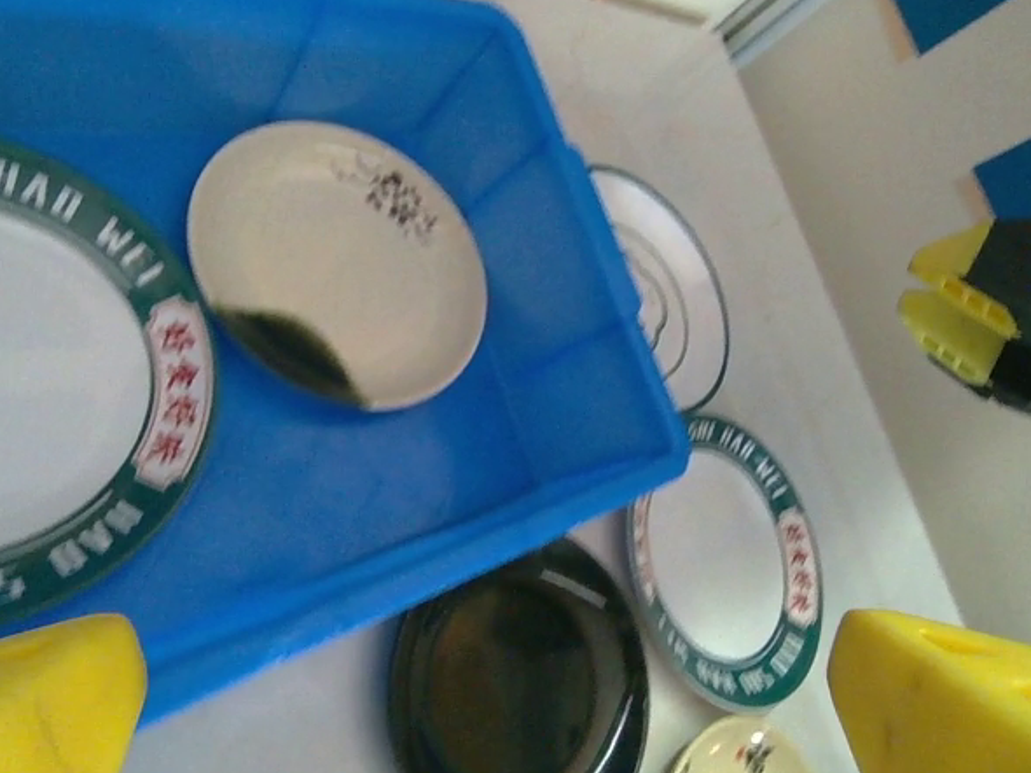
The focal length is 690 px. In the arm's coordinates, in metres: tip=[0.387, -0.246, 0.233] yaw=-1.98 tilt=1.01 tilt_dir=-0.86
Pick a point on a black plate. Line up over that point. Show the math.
Black plate: at (516, 693)
Spot straight below the gripper: (241, 674)
Error right in the image: about 0.157 m
Error up in the image: about -0.004 m
Image right, in the arm's axes = (cos(yaw), sin(yaw)) = (cos(-1.98), sin(-1.98)) = (-0.398, -0.917)
Image up, in the arm's axes = (-sin(yaw), cos(yaw)) = (0.917, -0.398)
Move = error right * image right + error up * image up = 0.157 * (-0.398, -0.917) + (-0.004) * (0.917, -0.398) = (-0.066, -0.142) m
Goal = tip + move = (0.387, -0.246) + (-0.066, -0.142) = (0.321, -0.388) m
Distance to move = sqrt((-0.066)^2 + (-0.142)^2) = 0.157 m
Lined up to begin with (within 0.02 m)? 0.157 >= 0.02, so no
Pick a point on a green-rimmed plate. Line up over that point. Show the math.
Green-rimmed plate: at (727, 562)
Spot straight below the gripper: (241, 674)
Error right in the image: about 0.325 m
Error up in the image: about 0.072 m
Image right, in the arm's axes = (cos(yaw), sin(yaw)) = (cos(-1.98), sin(-1.98)) = (-0.398, -0.917)
Image up, in the arm's axes = (-sin(yaw), cos(yaw)) = (0.917, -0.398)
Move = error right * image right + error up * image up = 0.325 * (-0.398, -0.917) + 0.072 * (0.917, -0.398) = (-0.063, -0.327) m
Goal = tip + move = (0.387, -0.246) + (-0.063, -0.327) = (0.324, -0.573) m
Distance to move = sqrt((-0.063)^2 + (-0.327)^2) = 0.333 m
Lined up to begin with (within 0.02 m)? 0.333 >= 0.02, so no
